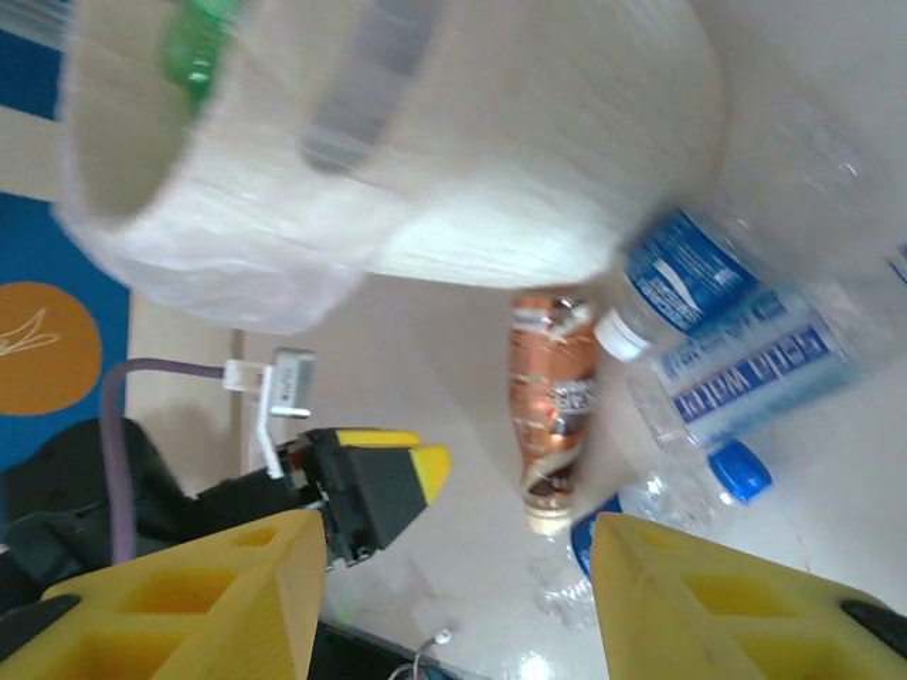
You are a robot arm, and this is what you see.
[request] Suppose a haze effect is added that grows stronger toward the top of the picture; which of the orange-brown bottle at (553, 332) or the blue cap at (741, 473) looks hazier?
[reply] the orange-brown bottle
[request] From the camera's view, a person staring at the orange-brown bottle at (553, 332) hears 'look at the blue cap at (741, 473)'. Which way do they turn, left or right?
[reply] right
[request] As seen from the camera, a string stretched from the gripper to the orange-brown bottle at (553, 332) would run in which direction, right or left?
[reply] right
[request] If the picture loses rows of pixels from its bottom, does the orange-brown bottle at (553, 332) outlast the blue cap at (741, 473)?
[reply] yes
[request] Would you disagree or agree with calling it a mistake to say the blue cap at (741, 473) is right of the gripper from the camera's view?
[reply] disagree
